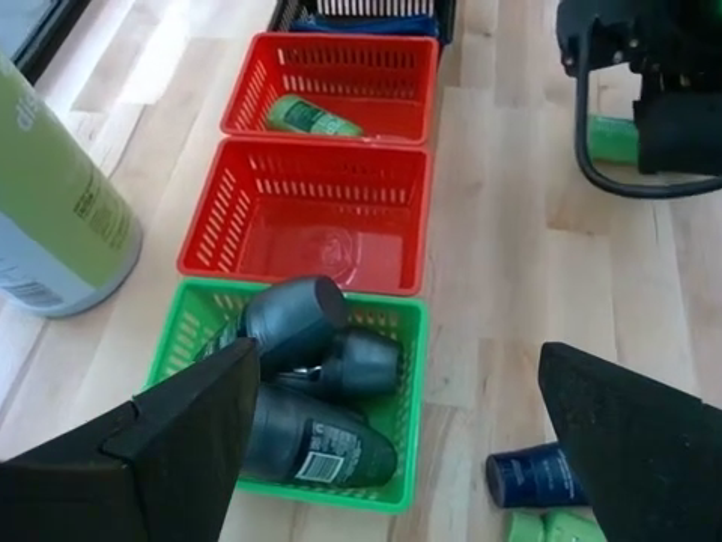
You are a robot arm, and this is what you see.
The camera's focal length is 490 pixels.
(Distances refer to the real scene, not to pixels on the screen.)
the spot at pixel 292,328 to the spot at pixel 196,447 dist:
6.9in
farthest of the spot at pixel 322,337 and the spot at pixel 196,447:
The spot at pixel 322,337
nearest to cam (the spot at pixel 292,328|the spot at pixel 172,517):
The spot at pixel 172,517
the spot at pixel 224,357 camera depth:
3.7in
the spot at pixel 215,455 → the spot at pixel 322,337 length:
6.7in
